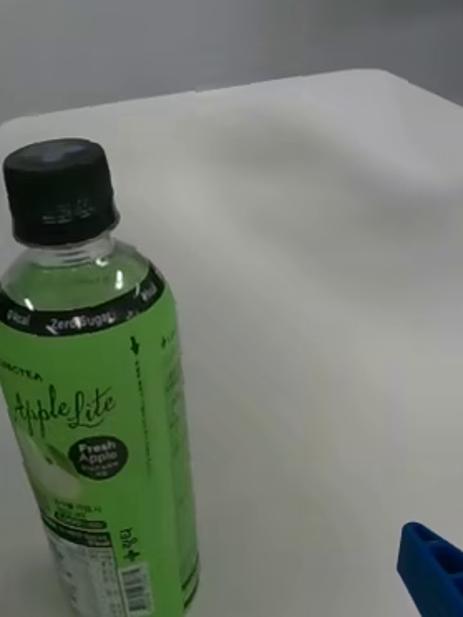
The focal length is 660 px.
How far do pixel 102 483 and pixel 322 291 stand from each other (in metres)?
0.34

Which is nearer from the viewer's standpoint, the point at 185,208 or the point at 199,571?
the point at 199,571

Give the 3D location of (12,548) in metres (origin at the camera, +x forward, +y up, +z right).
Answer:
(0.305, -0.118, -0.108)

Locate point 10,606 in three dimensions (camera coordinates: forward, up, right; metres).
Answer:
(0.277, -0.135, -0.099)

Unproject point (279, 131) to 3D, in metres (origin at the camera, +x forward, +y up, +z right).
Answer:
(0.853, 0.221, 0.058)

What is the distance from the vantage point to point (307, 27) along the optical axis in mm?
1881

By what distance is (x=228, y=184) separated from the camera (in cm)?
71.0

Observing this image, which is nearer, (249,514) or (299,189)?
(249,514)

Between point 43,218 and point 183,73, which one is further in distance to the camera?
point 183,73

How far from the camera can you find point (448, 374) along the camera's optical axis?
429mm

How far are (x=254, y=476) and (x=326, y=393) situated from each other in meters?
0.09

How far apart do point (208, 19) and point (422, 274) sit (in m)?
1.46

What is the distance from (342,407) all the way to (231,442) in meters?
0.07

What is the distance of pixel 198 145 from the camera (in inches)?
32.45

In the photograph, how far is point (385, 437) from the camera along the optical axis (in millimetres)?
379

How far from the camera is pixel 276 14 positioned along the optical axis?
183.6cm

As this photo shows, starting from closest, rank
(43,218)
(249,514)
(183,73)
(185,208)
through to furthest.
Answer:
(43,218) < (249,514) < (185,208) < (183,73)

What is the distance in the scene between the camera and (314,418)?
39.1cm

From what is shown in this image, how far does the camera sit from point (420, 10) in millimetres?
1964

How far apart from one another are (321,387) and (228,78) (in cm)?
161.3

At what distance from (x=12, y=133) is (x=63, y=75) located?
92.4 cm

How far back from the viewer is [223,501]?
1.096 ft

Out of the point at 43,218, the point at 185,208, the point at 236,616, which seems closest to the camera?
the point at 43,218
